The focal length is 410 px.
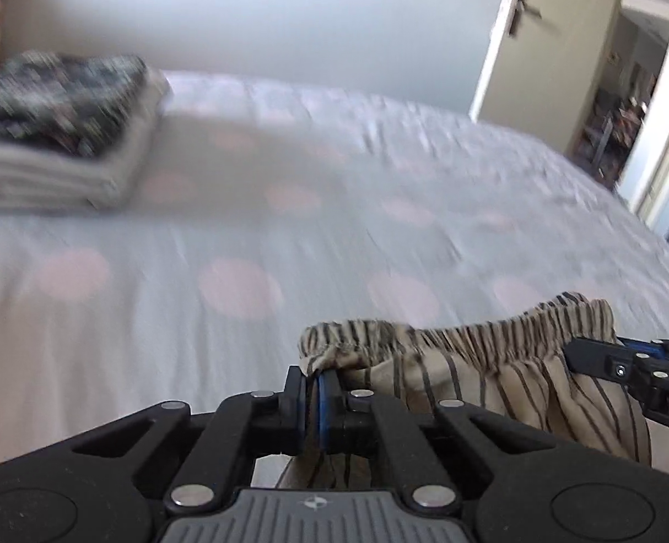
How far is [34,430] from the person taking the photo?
191mm

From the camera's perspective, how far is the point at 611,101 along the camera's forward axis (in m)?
3.193

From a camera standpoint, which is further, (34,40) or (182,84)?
(34,40)

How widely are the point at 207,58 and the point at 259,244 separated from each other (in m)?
1.615

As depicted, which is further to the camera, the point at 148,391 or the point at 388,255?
the point at 388,255

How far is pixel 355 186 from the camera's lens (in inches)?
22.25

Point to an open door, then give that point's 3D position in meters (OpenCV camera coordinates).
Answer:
[562,30], at (1.235, -1.284, 1.663)

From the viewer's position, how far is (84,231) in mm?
352

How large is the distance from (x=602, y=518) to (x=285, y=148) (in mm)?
637

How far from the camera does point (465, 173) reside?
2.389 ft

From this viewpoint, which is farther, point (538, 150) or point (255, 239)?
point (538, 150)

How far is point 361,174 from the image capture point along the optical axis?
0.605 m

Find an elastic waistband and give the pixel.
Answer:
(478, 351)

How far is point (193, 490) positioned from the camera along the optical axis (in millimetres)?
59

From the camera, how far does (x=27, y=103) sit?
0.325 meters

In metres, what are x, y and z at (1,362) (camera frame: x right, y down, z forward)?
(-0.237, 0.065, 0.218)

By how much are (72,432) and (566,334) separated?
29.0cm

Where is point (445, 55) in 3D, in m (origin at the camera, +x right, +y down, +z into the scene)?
(0.557, -1.061, 1.777)

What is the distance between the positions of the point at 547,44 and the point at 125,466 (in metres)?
2.359
